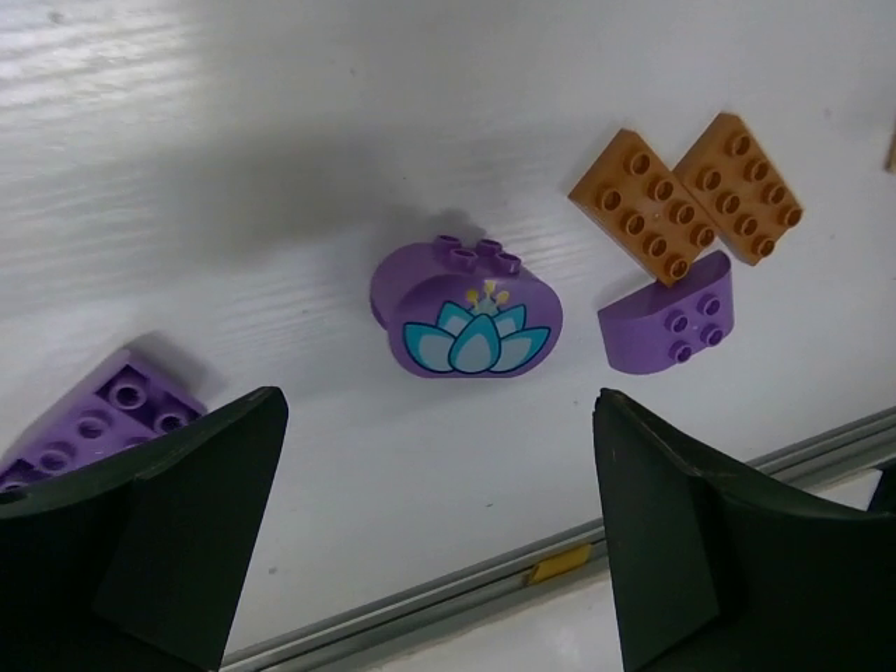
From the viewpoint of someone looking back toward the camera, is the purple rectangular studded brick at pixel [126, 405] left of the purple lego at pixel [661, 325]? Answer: no
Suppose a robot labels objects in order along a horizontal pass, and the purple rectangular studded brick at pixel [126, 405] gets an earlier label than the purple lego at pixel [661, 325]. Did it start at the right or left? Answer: left
